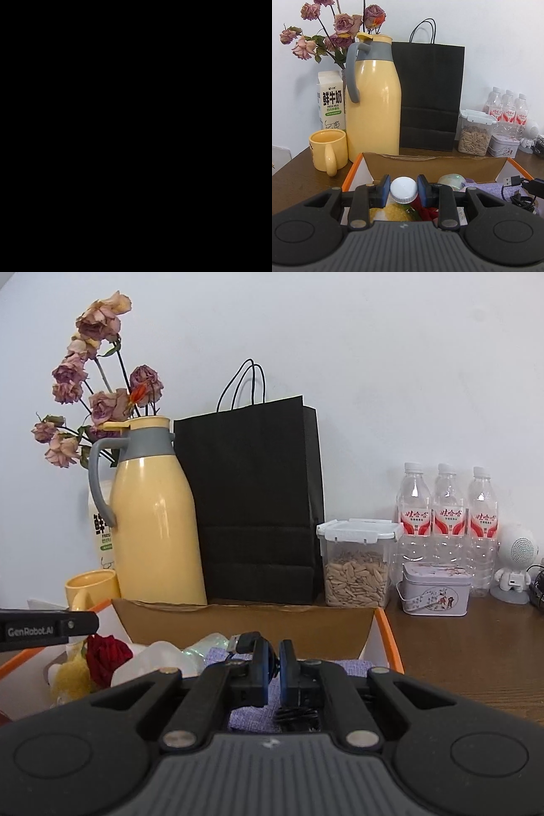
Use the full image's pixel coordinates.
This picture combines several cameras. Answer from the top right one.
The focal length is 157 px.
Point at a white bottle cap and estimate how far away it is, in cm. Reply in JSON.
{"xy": [403, 192], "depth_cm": 12.7}
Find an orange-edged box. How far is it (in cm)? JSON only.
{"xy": [351, 176], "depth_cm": 21.6}
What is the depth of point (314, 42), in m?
0.322
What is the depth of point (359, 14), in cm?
44.3
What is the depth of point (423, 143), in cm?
48.4
